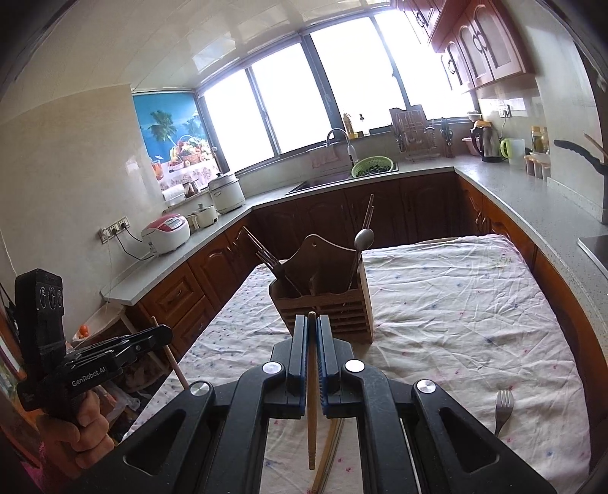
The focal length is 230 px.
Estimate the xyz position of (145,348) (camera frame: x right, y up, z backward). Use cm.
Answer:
(-14.4, -7.7, -15.9)

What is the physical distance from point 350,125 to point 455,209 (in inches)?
42.13

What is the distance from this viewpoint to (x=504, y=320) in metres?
0.286

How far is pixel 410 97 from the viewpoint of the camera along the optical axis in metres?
1.507

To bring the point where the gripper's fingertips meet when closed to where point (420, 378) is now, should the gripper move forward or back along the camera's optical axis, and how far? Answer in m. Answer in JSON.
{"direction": "forward", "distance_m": 0.151}

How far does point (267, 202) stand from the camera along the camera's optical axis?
5.366 ft

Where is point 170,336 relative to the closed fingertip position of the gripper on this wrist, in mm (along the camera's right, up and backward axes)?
(-132, -35, -56)

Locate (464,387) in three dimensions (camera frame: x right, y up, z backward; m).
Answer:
(0.215, -0.175, -0.235)

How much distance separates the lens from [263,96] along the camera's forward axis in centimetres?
190.0

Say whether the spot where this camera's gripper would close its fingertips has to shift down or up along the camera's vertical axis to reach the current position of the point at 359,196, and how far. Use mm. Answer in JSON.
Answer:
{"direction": "up", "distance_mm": 436}

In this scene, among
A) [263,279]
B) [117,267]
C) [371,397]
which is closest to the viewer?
[371,397]

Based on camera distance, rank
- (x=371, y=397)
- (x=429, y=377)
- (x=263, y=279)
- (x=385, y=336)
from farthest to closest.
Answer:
(x=263, y=279)
(x=385, y=336)
(x=429, y=377)
(x=371, y=397)

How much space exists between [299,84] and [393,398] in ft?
7.869

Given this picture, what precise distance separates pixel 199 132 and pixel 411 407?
274.0 cm

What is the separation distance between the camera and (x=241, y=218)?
5.273 ft

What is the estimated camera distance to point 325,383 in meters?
0.073

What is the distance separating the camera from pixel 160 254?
1.317 meters

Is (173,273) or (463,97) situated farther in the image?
(463,97)

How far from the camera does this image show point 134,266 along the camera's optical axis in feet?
4.223

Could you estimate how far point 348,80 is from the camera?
1602 mm

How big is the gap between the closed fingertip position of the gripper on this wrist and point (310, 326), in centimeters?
1.4

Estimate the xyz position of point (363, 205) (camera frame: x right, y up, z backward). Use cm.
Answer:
(34.4, 34.7, -142.2)

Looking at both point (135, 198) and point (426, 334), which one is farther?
point (135, 198)

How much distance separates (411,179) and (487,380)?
49.11 inches

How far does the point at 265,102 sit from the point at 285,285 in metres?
2.276

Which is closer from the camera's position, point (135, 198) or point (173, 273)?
point (173, 273)

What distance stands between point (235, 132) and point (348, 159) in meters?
1.325
